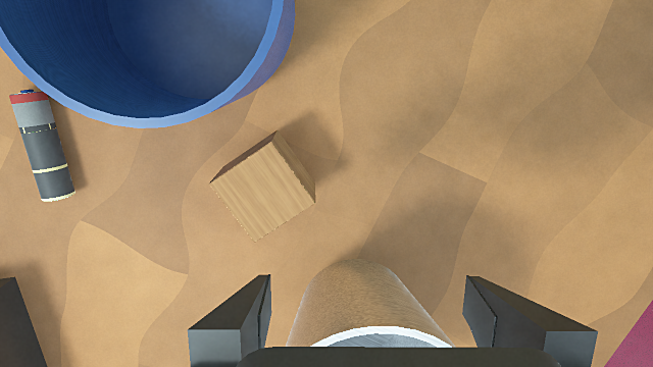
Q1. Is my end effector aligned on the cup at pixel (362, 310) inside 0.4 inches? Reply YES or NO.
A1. NO

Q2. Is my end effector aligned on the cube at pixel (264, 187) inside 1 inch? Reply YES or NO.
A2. NO

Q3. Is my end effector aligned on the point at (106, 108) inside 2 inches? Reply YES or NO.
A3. NO

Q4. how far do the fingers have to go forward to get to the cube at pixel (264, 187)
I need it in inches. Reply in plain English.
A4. 2.2 inches.

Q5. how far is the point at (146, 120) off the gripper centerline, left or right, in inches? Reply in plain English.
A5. Looks like 2.6 inches to the left.

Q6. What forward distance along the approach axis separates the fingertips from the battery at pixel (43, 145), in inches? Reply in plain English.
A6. 2.8 inches.

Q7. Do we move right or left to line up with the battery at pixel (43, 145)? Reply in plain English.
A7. That's left.

